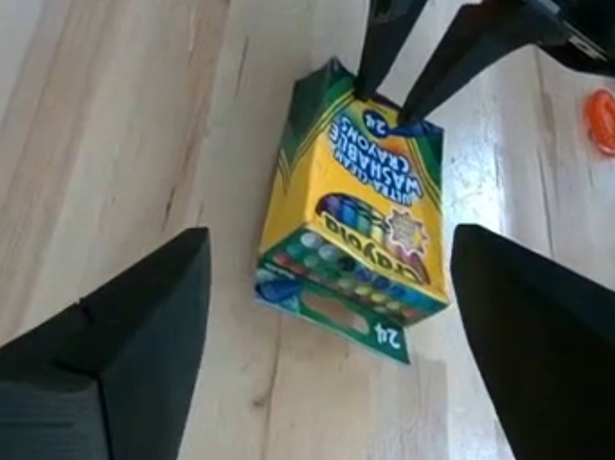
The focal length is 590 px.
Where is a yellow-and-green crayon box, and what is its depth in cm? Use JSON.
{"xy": [351, 270], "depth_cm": 21.7}
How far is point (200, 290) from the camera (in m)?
0.094
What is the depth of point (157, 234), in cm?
21.1
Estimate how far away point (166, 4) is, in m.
0.253
